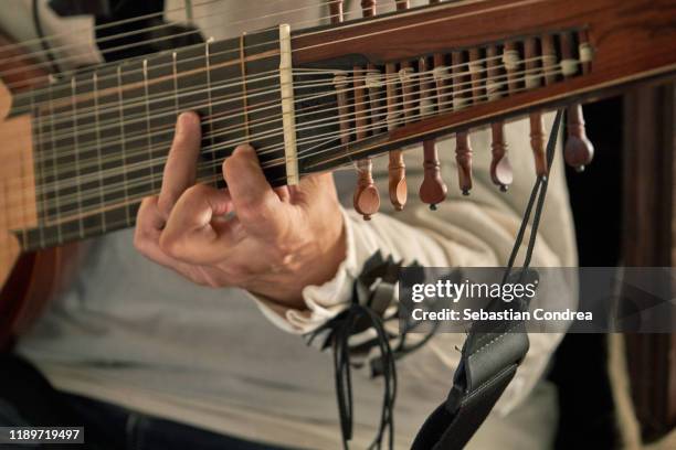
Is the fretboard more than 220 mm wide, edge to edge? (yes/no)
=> No
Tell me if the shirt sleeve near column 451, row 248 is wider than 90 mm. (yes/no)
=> Yes
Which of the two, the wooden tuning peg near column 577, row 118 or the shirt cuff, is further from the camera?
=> The shirt cuff
